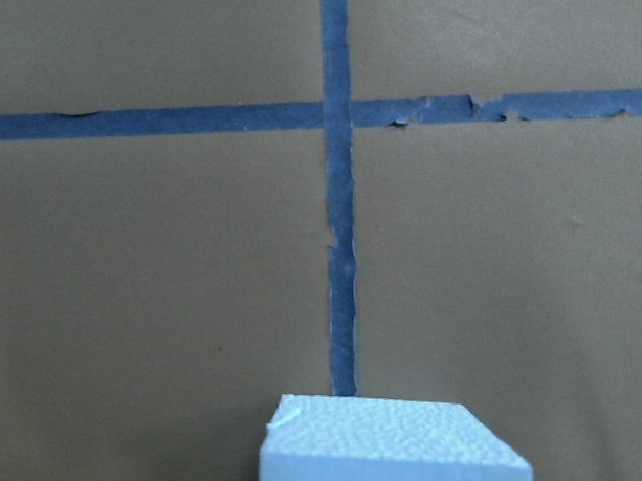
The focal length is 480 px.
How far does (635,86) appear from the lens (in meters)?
0.17

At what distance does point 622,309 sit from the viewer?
0.16 metres

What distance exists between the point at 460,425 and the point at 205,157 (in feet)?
0.40

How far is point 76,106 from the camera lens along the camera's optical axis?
0.585 ft

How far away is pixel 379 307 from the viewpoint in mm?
167

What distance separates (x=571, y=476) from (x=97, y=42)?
0.740 feet

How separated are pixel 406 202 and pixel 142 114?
3.98 inches

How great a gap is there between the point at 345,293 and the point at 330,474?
2.82 inches

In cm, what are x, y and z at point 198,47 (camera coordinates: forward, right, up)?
(17.8, -4.5, 7.1)

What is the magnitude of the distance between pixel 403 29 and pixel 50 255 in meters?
0.15

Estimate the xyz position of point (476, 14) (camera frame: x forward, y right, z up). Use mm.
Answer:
(175, 56, 82)

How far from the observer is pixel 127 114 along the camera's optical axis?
177 millimetres

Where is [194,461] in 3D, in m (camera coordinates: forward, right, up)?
(0.165, -0.043, -0.075)

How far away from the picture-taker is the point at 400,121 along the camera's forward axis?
173 mm

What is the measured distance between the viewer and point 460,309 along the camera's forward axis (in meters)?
0.17

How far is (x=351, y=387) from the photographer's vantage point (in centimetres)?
16.5

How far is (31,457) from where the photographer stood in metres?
0.17

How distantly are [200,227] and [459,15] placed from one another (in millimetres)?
121
